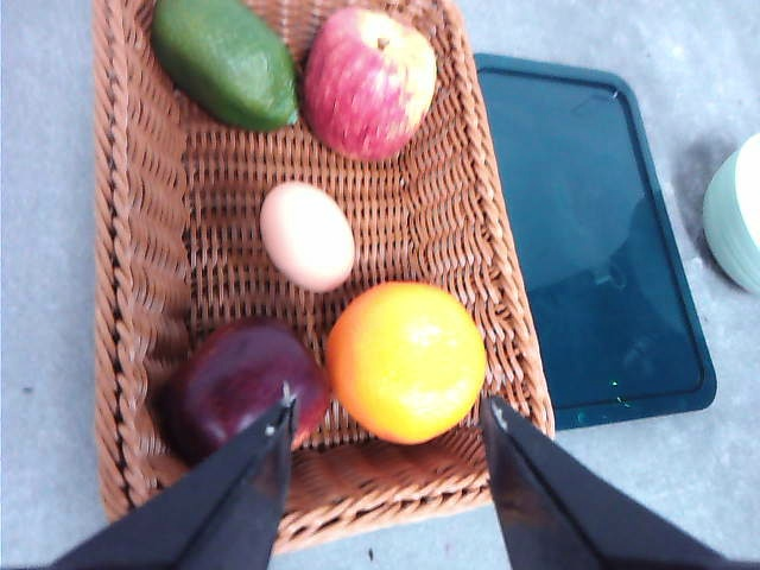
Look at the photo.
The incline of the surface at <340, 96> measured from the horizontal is 68 degrees.
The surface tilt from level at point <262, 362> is 10 degrees.
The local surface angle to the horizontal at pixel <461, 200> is 65 degrees.
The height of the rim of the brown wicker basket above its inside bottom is 56 mm.
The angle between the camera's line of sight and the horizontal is 64 degrees.
